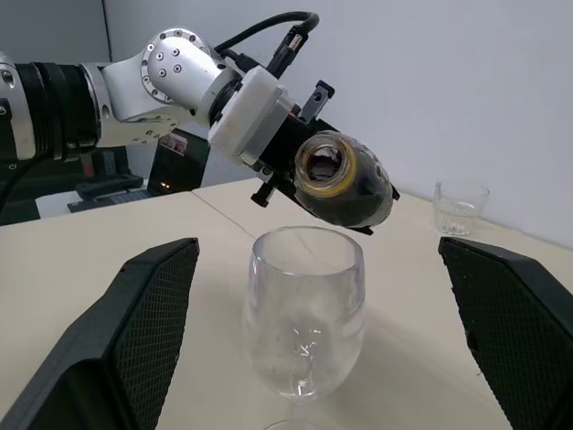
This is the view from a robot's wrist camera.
Can you tell how far the point at [490, 355] is from the camera? Use a full sentence.
Relative to the camera, the point at [490, 355] sits at a depth of 7.9 cm.
whether the point at [146, 325] is farther from the viewer than the point at [100, 136]
no
Depth of the point at [538, 305] from the viewer? Use a full sentence.
Looking through the camera, the point at [538, 305] is about 6.4 cm away.
From this vantage point, how far off is the point at [444, 201]? Use a full sentence.
The photo places the point at [444, 201] at a depth of 59.2 cm.
What distance is the point at [95, 96] from the camera at? Use a full sentence.
The depth of the point at [95, 96] is 24.3 cm.
